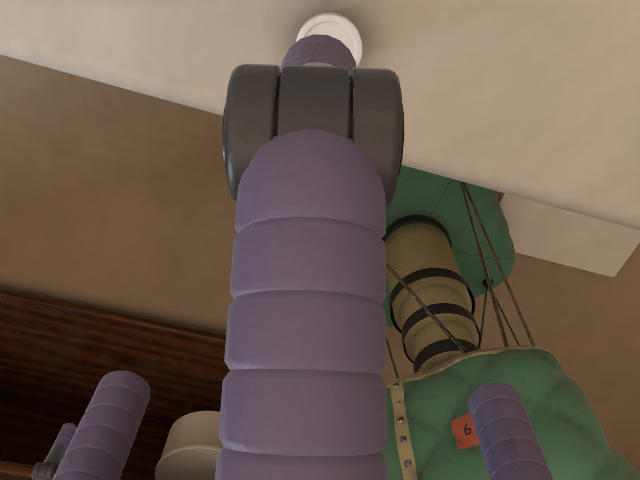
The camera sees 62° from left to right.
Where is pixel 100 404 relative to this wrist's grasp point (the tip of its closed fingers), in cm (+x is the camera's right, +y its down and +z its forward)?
(-5.3, 2.4, 0.2)

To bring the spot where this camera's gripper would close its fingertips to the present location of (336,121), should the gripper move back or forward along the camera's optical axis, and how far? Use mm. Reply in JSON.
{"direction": "back", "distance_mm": 85}

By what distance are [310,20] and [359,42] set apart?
0.05 metres

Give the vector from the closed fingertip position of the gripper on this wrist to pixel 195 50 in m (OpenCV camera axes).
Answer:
(-0.118, -0.199, 0.384)

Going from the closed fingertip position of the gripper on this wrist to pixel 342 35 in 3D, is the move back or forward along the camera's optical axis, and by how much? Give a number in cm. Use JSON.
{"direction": "forward", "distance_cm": 34.1}

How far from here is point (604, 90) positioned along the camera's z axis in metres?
0.54

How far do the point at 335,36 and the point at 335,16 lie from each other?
0.056 ft

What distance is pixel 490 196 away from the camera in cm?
126.3

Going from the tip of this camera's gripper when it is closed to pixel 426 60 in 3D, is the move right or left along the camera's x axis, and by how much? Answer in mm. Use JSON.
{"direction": "right", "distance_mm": 106}

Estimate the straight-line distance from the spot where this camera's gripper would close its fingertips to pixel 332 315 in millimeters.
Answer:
92

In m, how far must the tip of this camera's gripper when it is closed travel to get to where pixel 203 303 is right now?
1.58

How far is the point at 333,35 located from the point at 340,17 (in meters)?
0.02

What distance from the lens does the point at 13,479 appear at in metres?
1.17

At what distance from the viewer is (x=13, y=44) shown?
512mm

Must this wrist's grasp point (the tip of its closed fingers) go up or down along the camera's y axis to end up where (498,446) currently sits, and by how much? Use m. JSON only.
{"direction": "down", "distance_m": 0.033}

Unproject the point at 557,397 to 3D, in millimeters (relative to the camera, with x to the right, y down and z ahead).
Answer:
(287, 191, 648)

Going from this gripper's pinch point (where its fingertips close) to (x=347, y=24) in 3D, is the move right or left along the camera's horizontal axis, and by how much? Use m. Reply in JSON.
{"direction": "right", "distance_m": 0.026}

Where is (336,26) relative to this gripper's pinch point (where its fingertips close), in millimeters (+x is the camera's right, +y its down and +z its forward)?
(16, -204, 337)

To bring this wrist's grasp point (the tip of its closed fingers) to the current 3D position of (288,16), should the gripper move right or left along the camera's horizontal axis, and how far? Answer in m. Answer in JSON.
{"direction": "left", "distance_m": 0.028}

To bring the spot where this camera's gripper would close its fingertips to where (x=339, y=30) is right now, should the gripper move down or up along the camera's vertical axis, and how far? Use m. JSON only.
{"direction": "up", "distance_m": 0.201}
